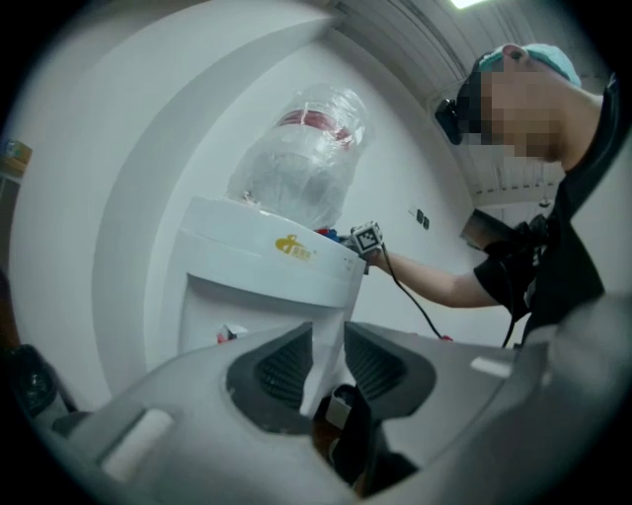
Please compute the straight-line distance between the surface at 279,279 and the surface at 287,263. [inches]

1 in

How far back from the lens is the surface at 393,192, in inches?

32 in

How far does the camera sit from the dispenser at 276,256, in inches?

8 in

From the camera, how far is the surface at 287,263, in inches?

8 in

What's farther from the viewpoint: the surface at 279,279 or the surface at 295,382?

the surface at 279,279

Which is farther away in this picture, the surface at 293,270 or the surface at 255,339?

the surface at 293,270

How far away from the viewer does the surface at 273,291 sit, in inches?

8 in

